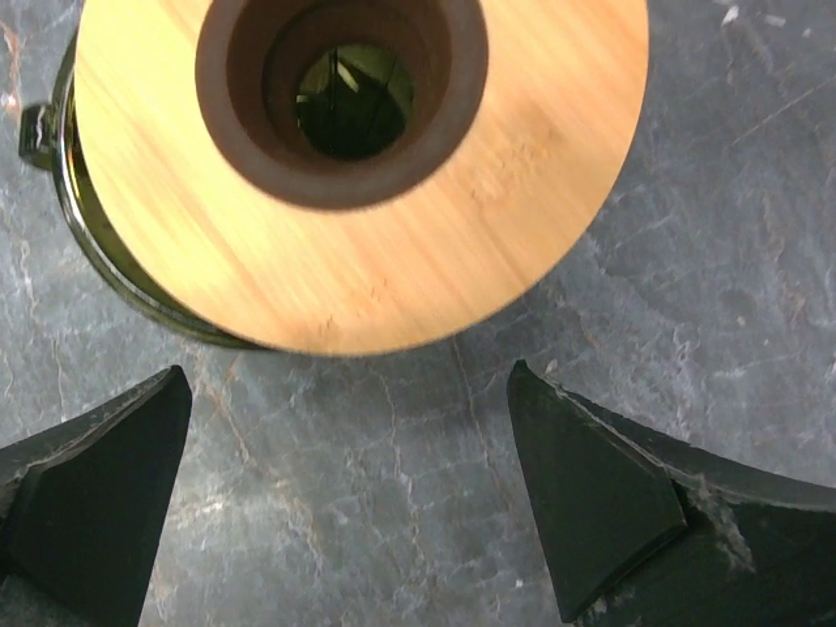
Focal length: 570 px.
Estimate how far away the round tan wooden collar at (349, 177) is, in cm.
11.9
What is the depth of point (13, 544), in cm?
7.3
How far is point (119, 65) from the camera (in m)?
0.122
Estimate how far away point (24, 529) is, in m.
0.075
